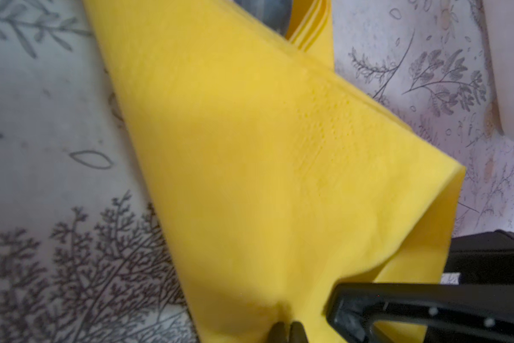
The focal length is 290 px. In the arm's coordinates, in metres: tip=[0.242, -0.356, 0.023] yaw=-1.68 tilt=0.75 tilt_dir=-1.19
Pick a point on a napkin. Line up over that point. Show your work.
Napkin: pixel (302, 194)
Where the gripper would land: (261, 317)
Error right in the picture ≈ 0.004 m
Error up in the picture ≈ 0.045 m
Picture right, in the arm's axes = (cos(yaw), sin(yaw)) = (cos(-1.68), sin(-1.68)) = (-0.109, -0.994)
Picture up, in the arm's axes = (-sin(yaw), cos(yaw)) = (0.994, -0.109)
Move = error right × picture right + error up × picture up = 0.004 × (-0.109, -0.994) + 0.045 × (0.994, -0.109) = (0.044, -0.009) m
Goal = tip + move = (0.242, -0.356) + (0.044, -0.009) = (0.286, -0.365) m
Distance to move = √(0.044² + (-0.009)²) = 0.045 m
Lined up to begin with (within 0.02 m)? 0.045 ≥ 0.02, so no
